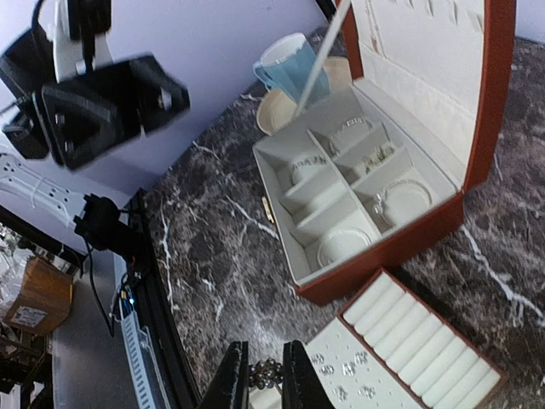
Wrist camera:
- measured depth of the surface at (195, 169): 0.60 metres
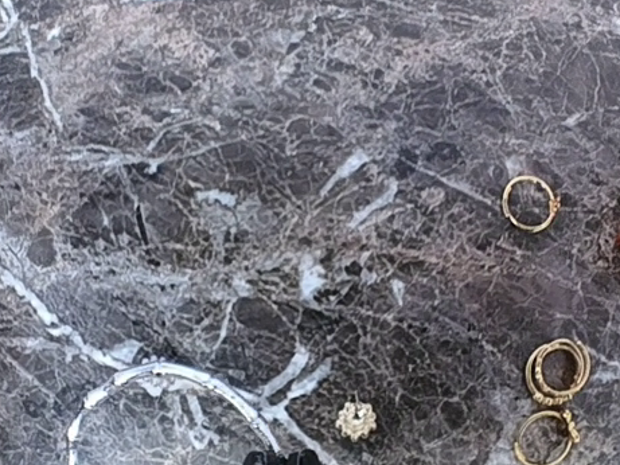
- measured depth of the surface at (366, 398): 0.15 metres
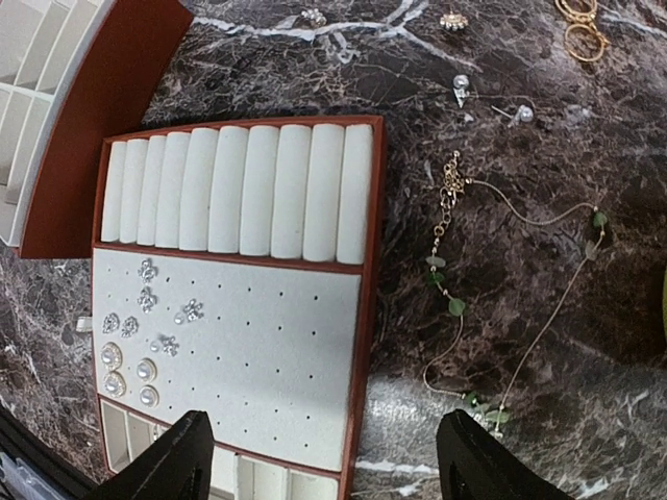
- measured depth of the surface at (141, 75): 0.17 metres
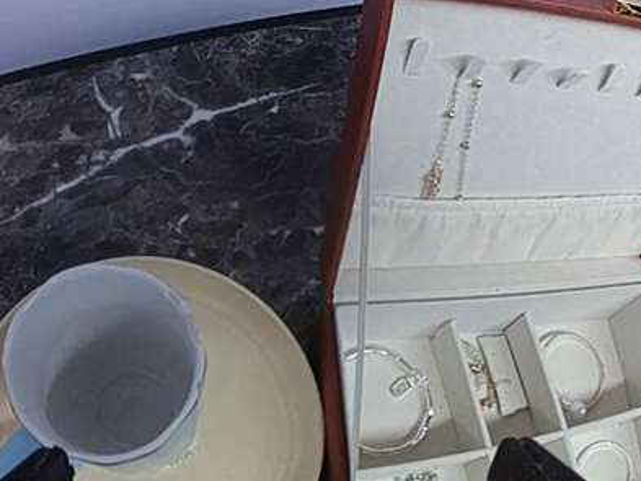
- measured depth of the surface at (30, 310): 0.21 metres
